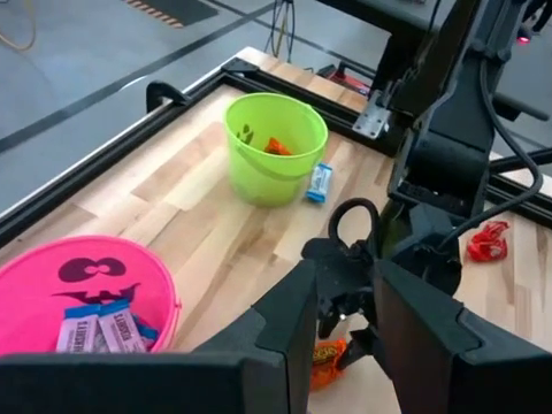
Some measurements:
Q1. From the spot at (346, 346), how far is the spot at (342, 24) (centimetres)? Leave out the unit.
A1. 346.5

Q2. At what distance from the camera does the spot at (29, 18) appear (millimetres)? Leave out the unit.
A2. 2463

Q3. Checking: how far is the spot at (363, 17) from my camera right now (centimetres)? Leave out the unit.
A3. 91.6

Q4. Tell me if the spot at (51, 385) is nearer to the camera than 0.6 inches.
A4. no

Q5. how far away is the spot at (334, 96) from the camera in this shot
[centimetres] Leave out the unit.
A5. 81.4

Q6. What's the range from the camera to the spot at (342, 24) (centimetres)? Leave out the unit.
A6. 331.5

